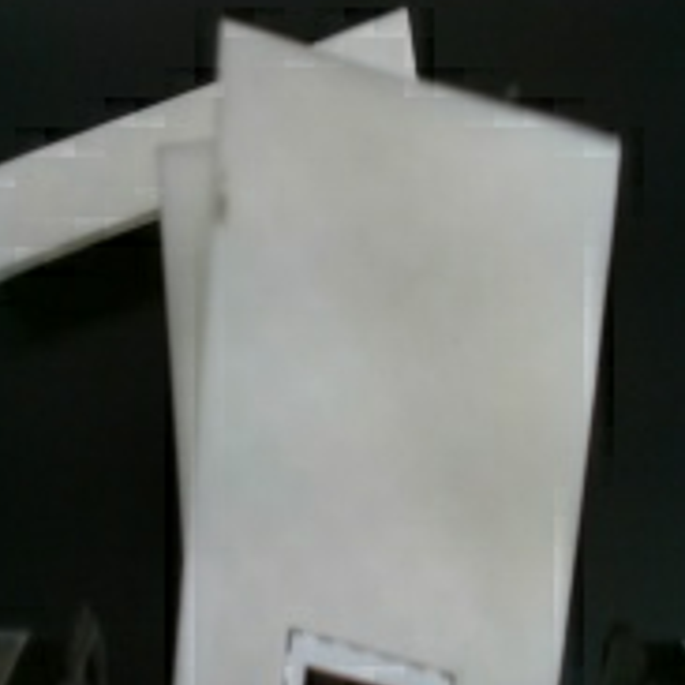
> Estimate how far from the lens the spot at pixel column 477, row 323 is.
3.5 inches
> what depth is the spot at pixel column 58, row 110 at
9.2 inches
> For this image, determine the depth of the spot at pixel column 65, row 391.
9.4 inches
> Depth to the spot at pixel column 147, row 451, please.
9.6 inches
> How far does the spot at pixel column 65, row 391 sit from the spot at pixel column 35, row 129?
2.4 inches
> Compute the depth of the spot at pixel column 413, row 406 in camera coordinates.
3.5 inches
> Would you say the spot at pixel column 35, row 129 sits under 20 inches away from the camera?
yes
